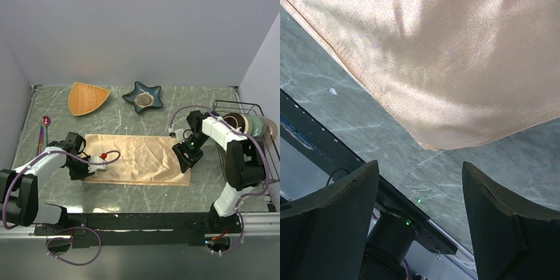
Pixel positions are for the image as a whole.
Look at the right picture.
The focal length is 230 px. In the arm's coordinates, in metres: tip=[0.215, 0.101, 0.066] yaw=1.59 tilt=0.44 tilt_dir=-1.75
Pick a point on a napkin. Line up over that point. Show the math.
Napkin: at (481, 64)
Where the gripper would land: (450, 116)
Gap right in the picture ≈ 0.017 m
Gap up in the picture ≈ 0.050 m
Picture right, in the arm's axes = (cos(yaw), sin(yaw)) = (cos(1.59), sin(1.59)) = (-0.019, 1.000)
Picture up, in the arm's axes = (-sin(yaw), cos(yaw)) = (-1.000, -0.019)
Move = gap right · picture right + gap up · picture up = 0.017 · (-0.019, 1.000) + 0.050 · (-1.000, -0.019) = (-0.050, 0.016) m
Target = tip + move = (0.215, 0.101) + (-0.050, 0.016) = (0.165, 0.117) m
Distance to move = √((-0.050)² + 0.016²) = 0.052 m
Lined up already (within 0.02 m)? 0.052 ≥ 0.02, so no
